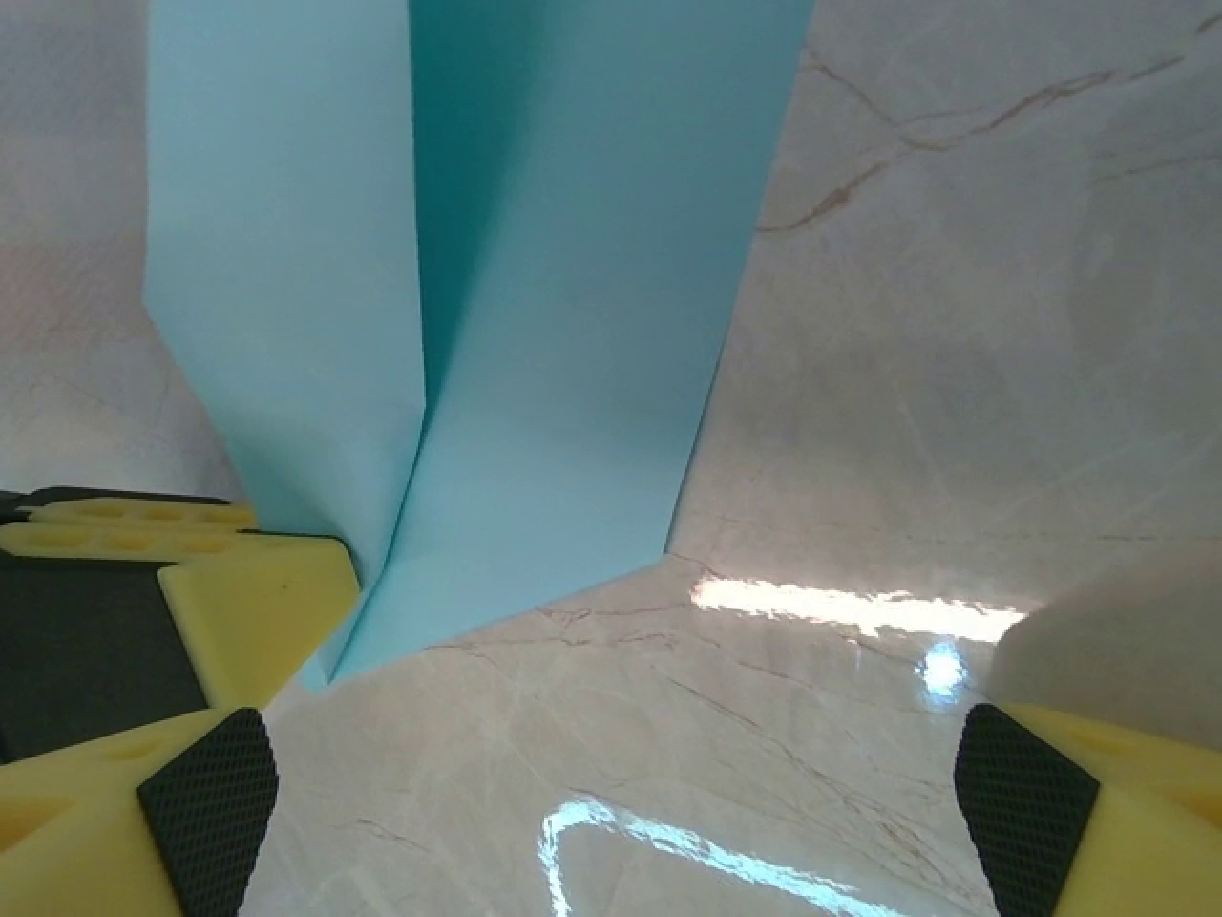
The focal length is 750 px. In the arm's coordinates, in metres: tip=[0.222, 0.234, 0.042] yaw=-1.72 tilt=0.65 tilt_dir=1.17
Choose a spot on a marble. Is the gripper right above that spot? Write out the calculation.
Marble: at (961, 430)
Spot straight below the gripper: (738, 631)
Offset right in the image ~ 0.029 m
Offset up in the image ~ 0.037 m
Image right, in the arm's axes = (cos(yaw), sin(yaw)) = (cos(-1.72), sin(-1.72)) = (-0.149, -0.989)
Image up, in the arm's axes = (-sin(yaw), cos(yaw)) = (0.989, -0.149)
Move = offset right * image right + offset up * image up = 0.029 * (-0.149, -0.989) + 0.037 * (0.989, -0.149) = (0.032, -0.034) m
Goal = tip + move = (0.222, 0.234) + (0.032, -0.034) = (0.254, 0.200) m
Length of the move = sqrt(0.032**2 + (-0.034)**2) = 0.047 m
Lined up (within 0.02 m)? 0.047 >= 0.02, so no
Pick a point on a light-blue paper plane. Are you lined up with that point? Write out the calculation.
Light-blue paper plane: at (478, 415)
Spot straight below the gripper: (738, 631)
Offset right in the image ~ -0.054 m
Offset up in the image ~ 0.028 m
Image right, in the arm's axes = (cos(yaw), sin(yaw)) = (cos(-1.72), sin(-1.72)) = (-0.149, -0.989)
Image up, in the arm's axes = (-sin(yaw), cos(yaw)) = (0.989, -0.149)
Move = offset right * image right + offset up * image up = -0.054 * (-0.149, -0.989) + 0.028 * (0.989, -0.149) = (0.036, 0.049) m
Goal = tip + move = (0.222, 0.234) + (0.036, 0.049) = (0.258, 0.283) m
Length of the move = sqrt(0.036**2 + 0.049**2) = 0.061 m
Lined up (within 0.02 m)? 0.061 >= 0.02, so no
